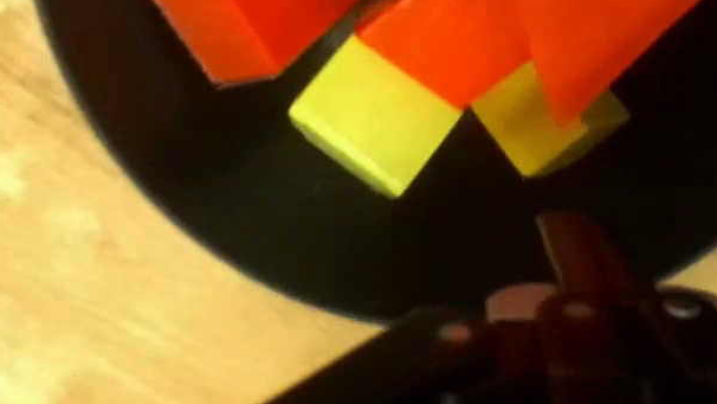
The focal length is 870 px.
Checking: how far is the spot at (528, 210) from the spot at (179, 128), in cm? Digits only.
9.0
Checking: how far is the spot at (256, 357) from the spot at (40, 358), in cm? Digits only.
7.0
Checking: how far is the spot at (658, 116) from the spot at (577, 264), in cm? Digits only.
8.7
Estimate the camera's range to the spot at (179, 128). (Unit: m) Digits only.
0.204
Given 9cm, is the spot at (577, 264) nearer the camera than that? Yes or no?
No.
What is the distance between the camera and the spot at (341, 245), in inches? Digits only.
8.4
